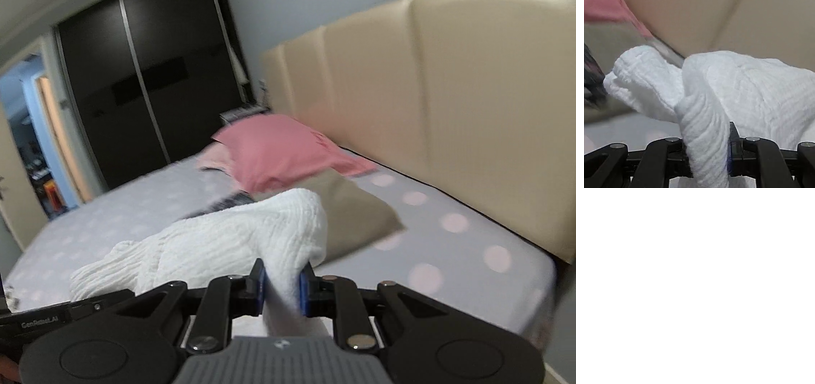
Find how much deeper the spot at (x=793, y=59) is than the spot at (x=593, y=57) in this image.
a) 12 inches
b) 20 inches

a)

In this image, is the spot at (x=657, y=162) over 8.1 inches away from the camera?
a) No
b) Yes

a)

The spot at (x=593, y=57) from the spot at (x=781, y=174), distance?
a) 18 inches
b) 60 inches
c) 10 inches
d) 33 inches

a)

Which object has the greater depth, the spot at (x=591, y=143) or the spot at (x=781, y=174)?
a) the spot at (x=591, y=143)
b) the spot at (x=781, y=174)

a)

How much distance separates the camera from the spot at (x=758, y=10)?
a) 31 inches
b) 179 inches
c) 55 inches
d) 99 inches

a)

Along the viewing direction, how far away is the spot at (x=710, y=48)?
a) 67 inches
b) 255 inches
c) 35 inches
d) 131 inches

c)

